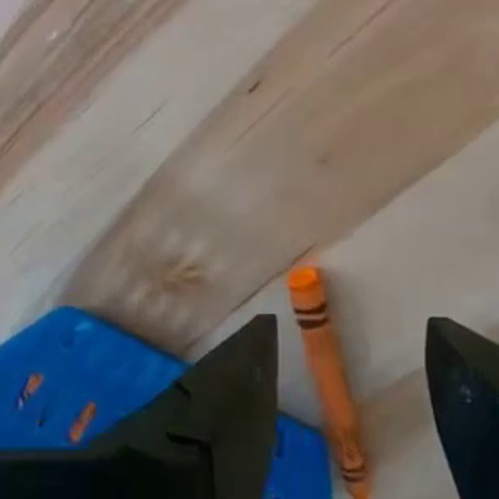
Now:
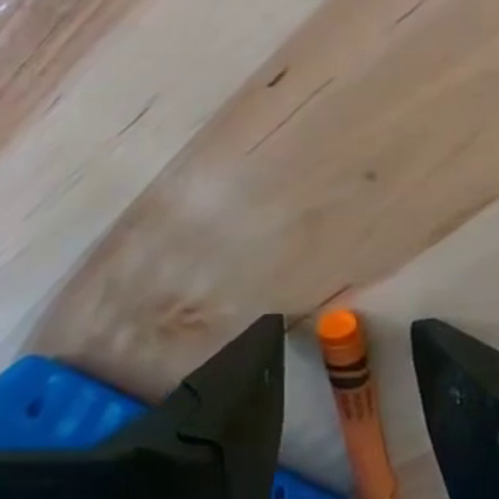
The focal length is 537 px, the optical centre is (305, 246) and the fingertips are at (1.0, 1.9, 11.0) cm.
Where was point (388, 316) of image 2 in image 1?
[341, 269]
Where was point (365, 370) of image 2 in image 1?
[325, 314]
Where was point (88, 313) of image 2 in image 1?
[109, 271]
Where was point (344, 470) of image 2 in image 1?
[315, 405]
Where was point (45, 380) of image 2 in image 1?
[73, 328]
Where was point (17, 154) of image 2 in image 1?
[58, 145]
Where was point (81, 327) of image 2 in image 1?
[104, 284]
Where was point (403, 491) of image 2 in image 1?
[365, 426]
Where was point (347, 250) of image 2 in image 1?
[310, 218]
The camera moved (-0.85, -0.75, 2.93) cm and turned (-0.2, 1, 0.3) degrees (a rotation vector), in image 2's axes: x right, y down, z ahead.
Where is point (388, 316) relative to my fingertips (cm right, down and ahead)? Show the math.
In image 1: (341, 269)
Lens distortion: small
Corrected for the turn = (341, 269) rotated by (0.2, -1, -0.3) degrees = (332, 267)
Parallax in x = 332 - 388 = -56 px
Pixels from centre = 332 - 305 = 27 px
Depth = (focal length × move right - pixels from centre × move ahead) / parallax = (537 × (-0.85) - 27 × 2.93) / (-56) = (-456.45 - 79.11) / (-56) = -535.56 / (-56) = 9.6 cm
Right of the camera = (x - centre x) × depth / focal length = (388 - 305) × 9.6 / 537 = 1.5 cm
Down from the camera = (y - centre y) × depth / focal length = (316 - 246) × 9.6 / 537 = 1.3 cm
From the fingertips = (right, down, depth) - fingertips = (1.5, 1.3, 9.6) - (1.0, 1.9, 11.0) = (0.5, -0.6, -1.4) cm
Between the fingers? maybe
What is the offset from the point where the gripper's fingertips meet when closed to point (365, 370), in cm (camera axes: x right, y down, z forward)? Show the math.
In image 1: (325, 314)
Lens distortion: small
Corrected for the turn = (325, 314) rotated by (0.2, -1, -0.3) degrees = (316, 312)
Parallax in y = 312 - 370 = -58 px
Pixels from centre = 312 - 246 = 66 px
Depth = (focal length × move down - pixels from centre × move ahead) / parallax = (537 × (-0.75) - 66 × 2.93) / (-58) = (-402.75 - 193.38) / (-58) = -596.13 / (-58) = 10.3 cm
Right of the camera = (x - centre x) × depth / focal length = (365 - 305) × 10.3 / 537 = 1.2 cm
Down from the camera = (y - centre y) × depth / focal length = (370 - 246) × 10.3 / 537 = 2.4 cm
From the fingertips = (right, down, depth) - fingertips = (1.2, 2.4, 10.3) - (1.0, 1.9, 11.0) = (0.2, 0.5, -0.7) cm
Between the fingers? yes
